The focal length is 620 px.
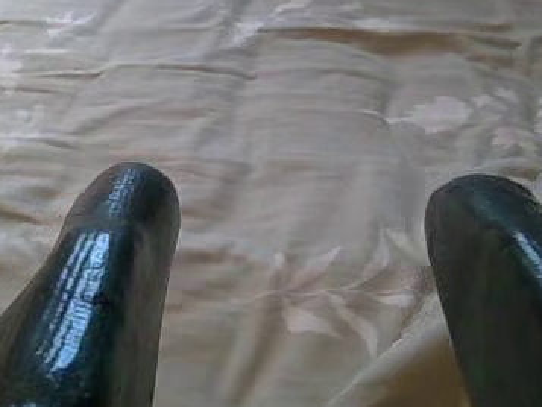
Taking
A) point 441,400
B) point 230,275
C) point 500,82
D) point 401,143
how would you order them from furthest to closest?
point 500,82
point 401,143
point 230,275
point 441,400

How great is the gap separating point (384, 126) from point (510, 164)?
112mm

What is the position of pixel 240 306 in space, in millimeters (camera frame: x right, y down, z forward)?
(-20, 67, 404)

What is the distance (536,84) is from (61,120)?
1.524 ft

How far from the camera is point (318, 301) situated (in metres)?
0.408

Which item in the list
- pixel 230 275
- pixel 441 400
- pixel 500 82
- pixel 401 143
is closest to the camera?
pixel 441 400

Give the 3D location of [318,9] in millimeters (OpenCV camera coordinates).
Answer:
(53, -223, 698)

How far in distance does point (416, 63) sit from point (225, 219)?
30.0cm

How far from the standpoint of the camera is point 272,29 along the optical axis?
665mm

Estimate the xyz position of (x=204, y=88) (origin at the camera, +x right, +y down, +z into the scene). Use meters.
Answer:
(-0.065, -0.109, 0.581)

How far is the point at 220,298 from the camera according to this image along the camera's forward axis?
1.336ft

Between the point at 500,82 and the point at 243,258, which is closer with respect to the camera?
the point at 243,258

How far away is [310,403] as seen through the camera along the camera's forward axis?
0.360 meters

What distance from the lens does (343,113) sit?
56.9cm

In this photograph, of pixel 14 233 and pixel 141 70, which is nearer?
pixel 14 233

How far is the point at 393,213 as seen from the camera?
18.56 inches

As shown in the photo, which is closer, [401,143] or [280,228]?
[280,228]

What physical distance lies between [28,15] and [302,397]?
51.5cm

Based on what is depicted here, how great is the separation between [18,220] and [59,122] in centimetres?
12.0

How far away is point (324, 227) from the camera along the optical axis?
0.457 m

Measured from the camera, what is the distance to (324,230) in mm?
455

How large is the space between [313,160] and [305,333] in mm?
172

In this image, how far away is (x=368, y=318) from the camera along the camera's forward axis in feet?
1.319
